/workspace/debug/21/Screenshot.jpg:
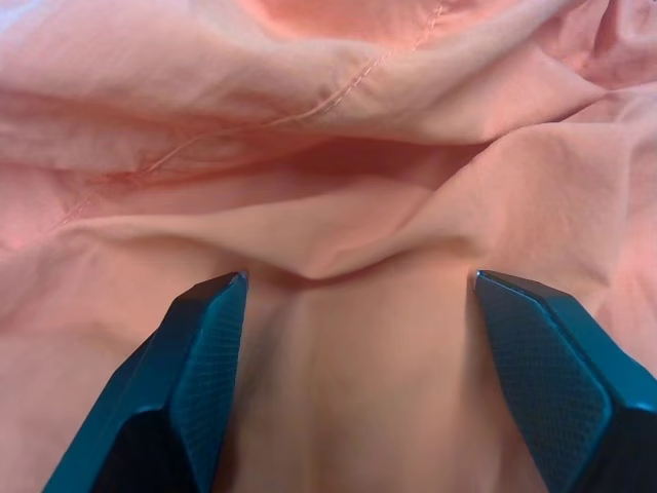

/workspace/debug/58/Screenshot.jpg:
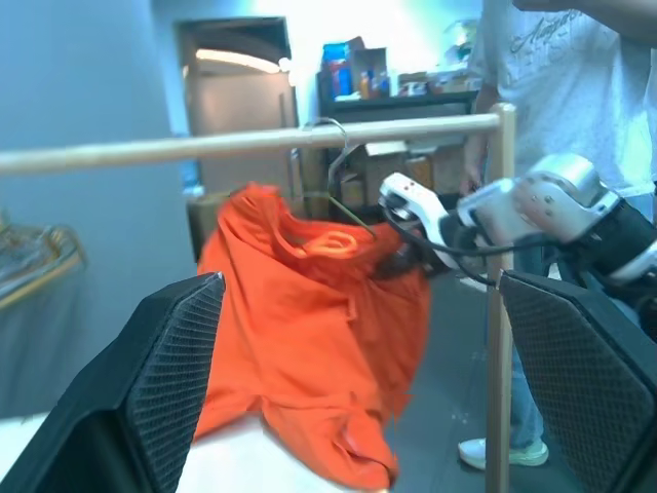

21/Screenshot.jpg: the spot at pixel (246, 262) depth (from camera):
9.8 centimeters.
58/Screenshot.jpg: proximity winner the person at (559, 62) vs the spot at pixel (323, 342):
The spot at pixel (323, 342).
